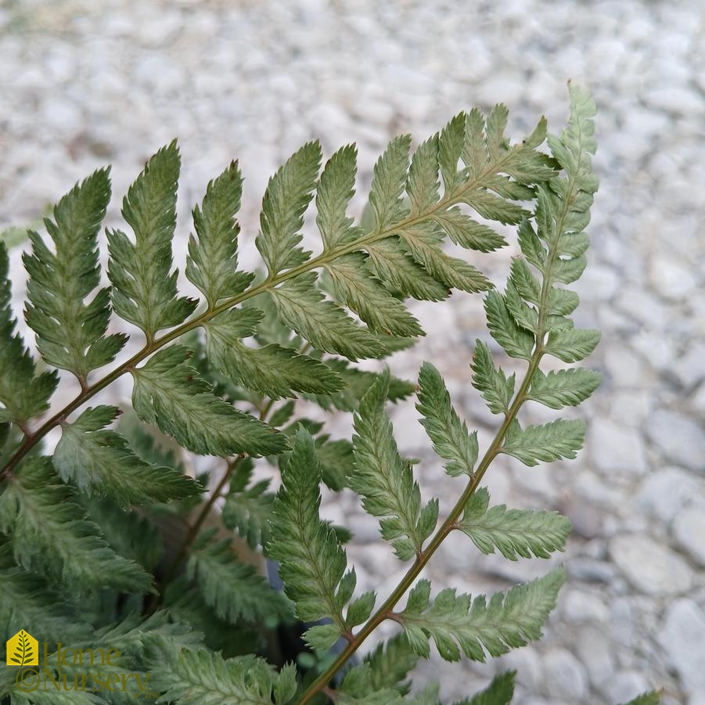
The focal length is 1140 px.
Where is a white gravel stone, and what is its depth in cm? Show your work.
Pixel: (650, 565)
Edges: (610, 542), (689, 587)
Size in the image = sqrt((689 - 610)^2 + (587 - 542)^2) = 91 px
True size: about 3.2 cm
Distance = focal length * true size / size in the image = 1140 * 3.2 / 91 = 40.1 cm
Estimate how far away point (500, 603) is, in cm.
18.5
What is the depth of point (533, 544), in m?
0.18
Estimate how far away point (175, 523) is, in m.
0.25
